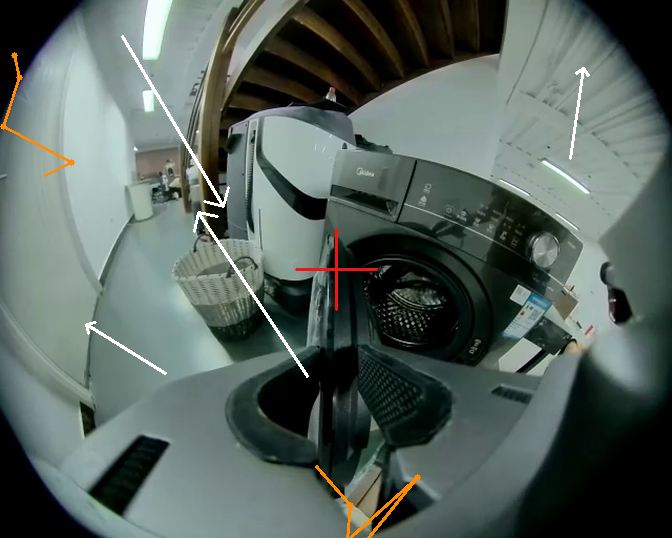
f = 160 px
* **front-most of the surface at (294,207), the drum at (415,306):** The surface at (294,207)
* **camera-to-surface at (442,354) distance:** 373 millimeters
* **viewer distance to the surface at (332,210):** 414 millimeters
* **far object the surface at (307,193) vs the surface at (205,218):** The surface at (205,218)
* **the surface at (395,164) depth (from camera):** 270 millimeters
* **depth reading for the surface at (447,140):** 1026 millimeters
